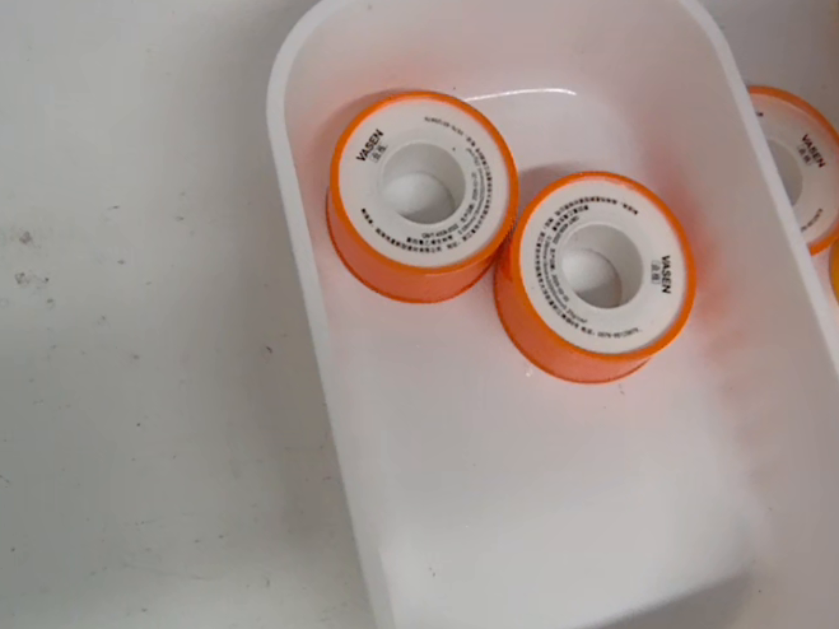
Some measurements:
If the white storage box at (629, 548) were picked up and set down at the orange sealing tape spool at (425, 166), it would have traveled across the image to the left.
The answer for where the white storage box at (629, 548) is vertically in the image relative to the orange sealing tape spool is down.
